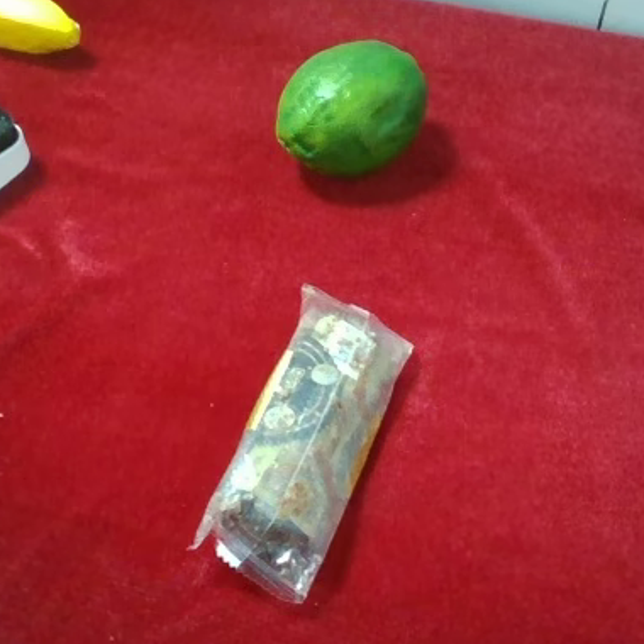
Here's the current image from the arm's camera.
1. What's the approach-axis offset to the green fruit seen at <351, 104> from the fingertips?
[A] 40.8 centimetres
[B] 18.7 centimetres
A
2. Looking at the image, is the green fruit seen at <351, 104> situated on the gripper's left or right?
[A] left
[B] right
B
